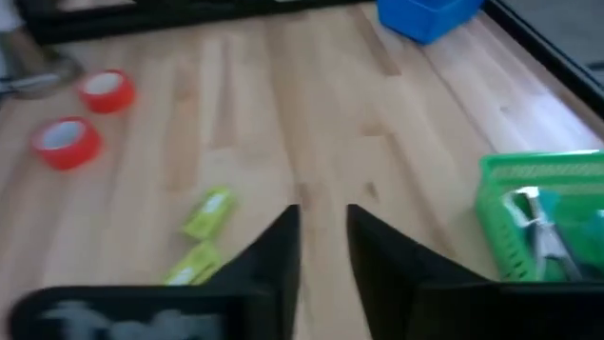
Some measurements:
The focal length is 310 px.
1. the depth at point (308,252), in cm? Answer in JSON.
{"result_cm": 26.6}
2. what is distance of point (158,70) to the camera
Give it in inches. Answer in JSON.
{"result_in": 17.0}
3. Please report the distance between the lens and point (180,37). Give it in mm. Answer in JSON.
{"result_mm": 480}
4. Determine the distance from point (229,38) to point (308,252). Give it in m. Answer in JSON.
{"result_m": 0.361}
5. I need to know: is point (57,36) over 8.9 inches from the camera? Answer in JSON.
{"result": true}
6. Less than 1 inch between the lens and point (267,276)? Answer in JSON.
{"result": false}
